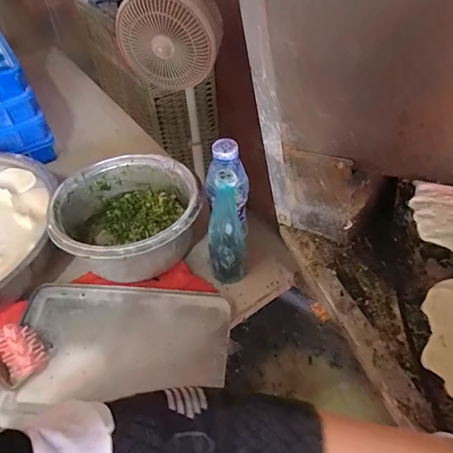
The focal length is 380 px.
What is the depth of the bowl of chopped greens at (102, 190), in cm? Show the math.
Opposite edges: (47, 216), (199, 216)
Real size ≈ 27.1 cm
Size in pixels = 199 - 47 = 152 px
Depth = focal length · real size / size in pixels = 380 · 27.1 / 152 = 67.8 cm
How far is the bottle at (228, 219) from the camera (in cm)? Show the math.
Opposite edges: (221, 170), (228, 284)
Real size ≈ 17.7 cm
Size in pixels = √((228 - 221)² + (284 - 170)²) = 114 px
Depth = focal length · real size / size in pixels = 380 · 17.7 / 114 = 59.0 cm
